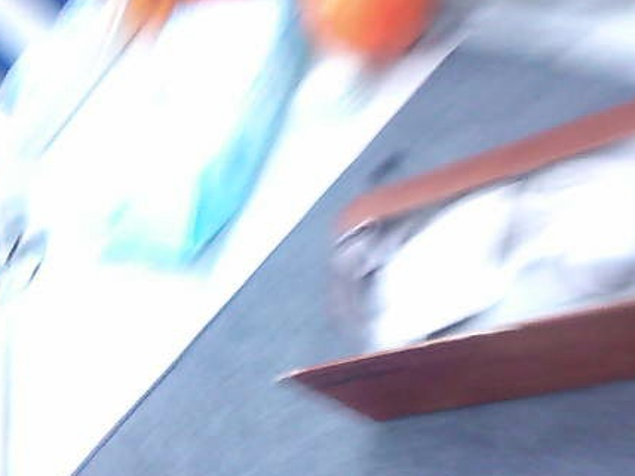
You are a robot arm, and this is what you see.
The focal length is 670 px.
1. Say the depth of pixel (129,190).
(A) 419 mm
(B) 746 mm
A
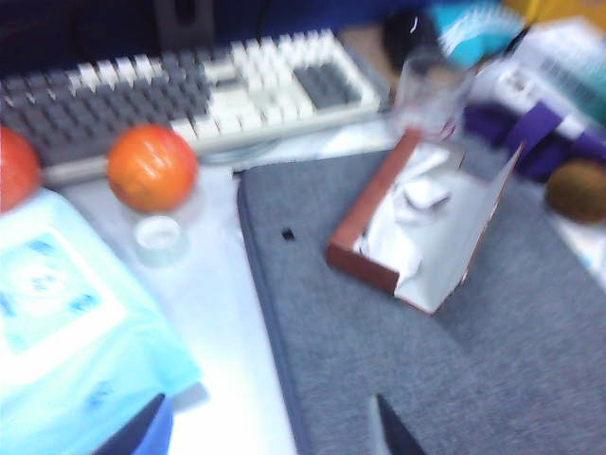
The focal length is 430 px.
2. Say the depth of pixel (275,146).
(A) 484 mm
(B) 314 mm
A
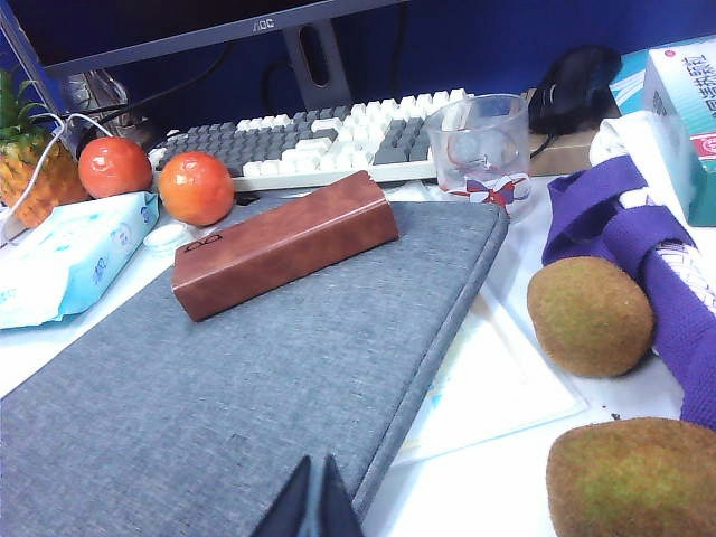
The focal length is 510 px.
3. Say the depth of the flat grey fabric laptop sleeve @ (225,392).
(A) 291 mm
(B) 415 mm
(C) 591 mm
A
